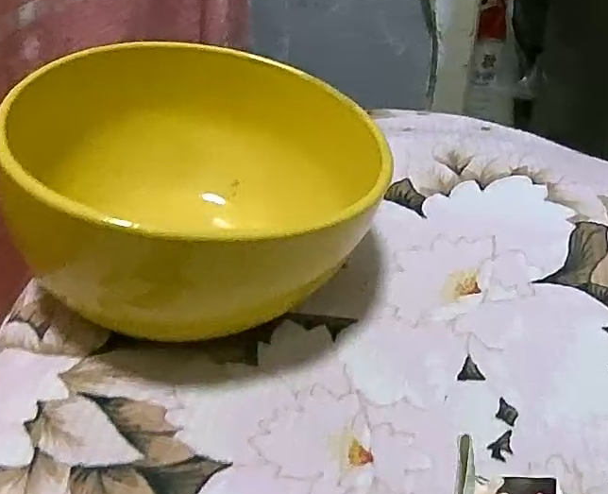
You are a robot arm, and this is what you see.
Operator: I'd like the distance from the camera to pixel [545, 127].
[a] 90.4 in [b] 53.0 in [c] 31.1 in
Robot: b
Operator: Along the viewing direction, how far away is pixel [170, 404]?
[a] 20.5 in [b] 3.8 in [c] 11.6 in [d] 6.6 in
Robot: d
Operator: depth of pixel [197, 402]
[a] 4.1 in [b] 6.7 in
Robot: b
